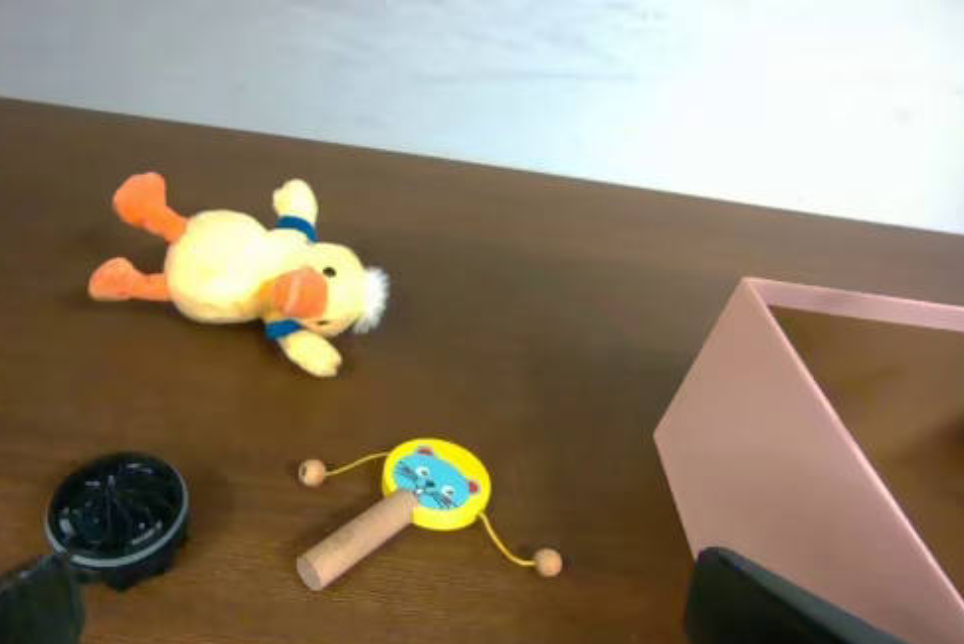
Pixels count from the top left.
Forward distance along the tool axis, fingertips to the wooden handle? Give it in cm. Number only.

12.2

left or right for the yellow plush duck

left

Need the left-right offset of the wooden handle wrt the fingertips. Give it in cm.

1.7 left

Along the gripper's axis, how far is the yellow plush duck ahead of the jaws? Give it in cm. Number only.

25.1

